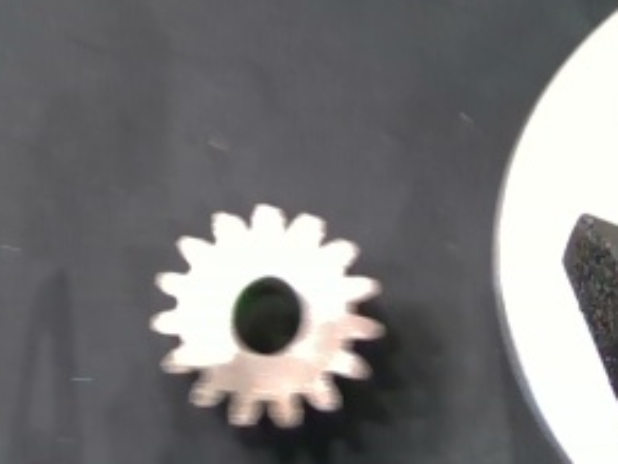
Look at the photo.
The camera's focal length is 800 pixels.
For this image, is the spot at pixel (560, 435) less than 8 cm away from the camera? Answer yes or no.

No.

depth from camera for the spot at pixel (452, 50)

18.6 cm.

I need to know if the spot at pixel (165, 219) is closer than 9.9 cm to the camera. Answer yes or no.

No.

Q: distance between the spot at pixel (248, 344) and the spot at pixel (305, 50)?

7.1 cm.

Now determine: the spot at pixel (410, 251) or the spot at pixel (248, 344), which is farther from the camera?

The spot at pixel (410, 251).

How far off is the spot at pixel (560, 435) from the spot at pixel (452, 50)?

8.6 cm.

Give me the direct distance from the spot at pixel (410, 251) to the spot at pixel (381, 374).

2.7 cm.

